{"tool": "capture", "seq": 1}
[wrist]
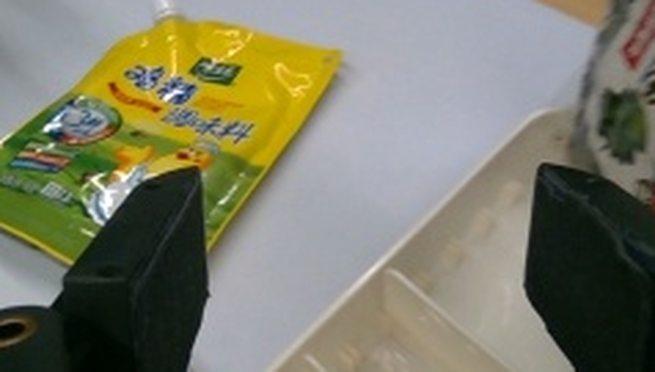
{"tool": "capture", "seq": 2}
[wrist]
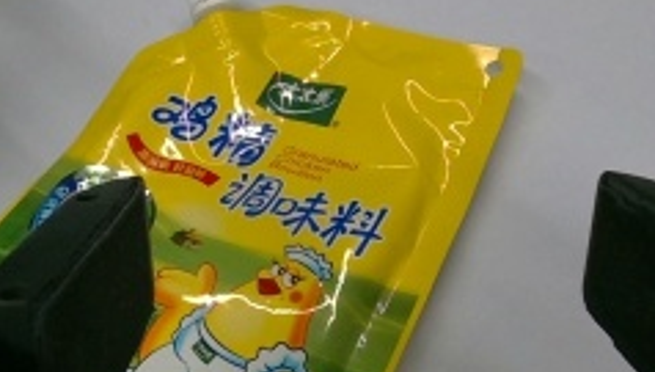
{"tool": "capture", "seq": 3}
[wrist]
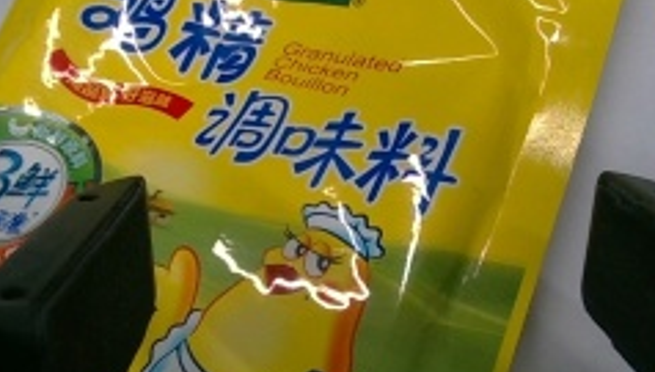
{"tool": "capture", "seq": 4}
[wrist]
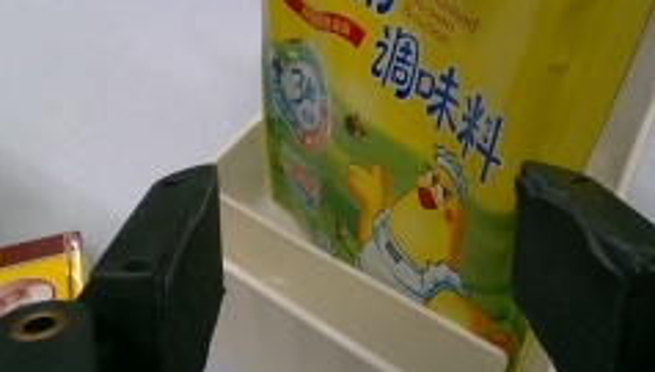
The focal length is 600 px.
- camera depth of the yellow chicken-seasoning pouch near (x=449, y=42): 15 centimeters
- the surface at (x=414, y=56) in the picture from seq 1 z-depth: 40 centimeters
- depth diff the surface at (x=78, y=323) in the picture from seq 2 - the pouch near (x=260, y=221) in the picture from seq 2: -14 centimeters
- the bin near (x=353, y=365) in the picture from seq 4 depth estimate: 16 centimeters
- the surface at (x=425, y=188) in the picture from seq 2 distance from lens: 20 centimeters
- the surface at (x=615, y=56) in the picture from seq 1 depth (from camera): 23 centimeters
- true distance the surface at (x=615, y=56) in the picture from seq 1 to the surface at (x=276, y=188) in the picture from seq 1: 18 centimeters
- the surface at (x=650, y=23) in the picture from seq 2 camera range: 24 centimeters
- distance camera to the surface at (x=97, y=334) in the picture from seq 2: 7 centimeters
